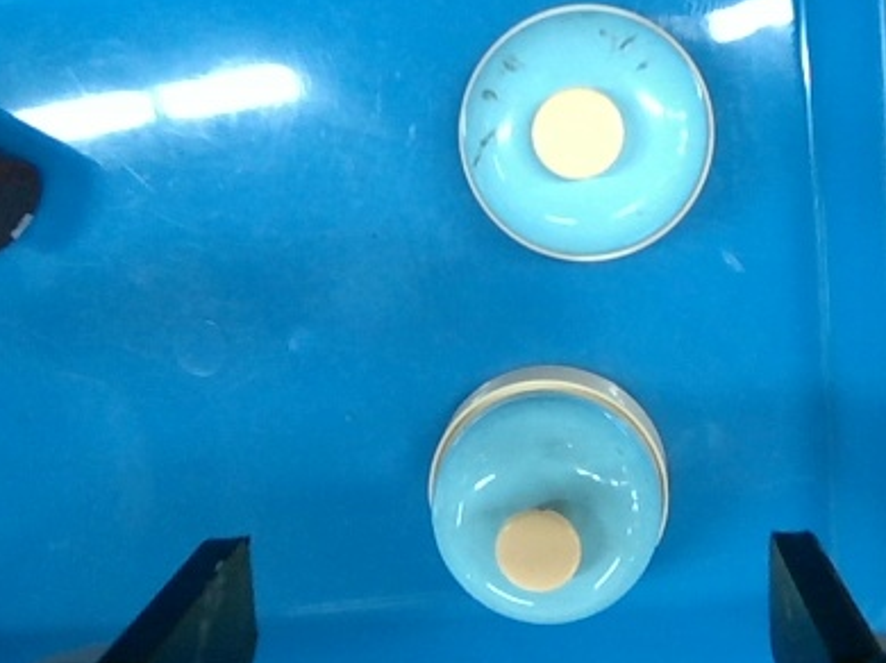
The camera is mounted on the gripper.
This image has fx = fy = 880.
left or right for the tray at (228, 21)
left
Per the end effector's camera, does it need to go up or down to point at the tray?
up
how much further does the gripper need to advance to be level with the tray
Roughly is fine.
around 84 mm
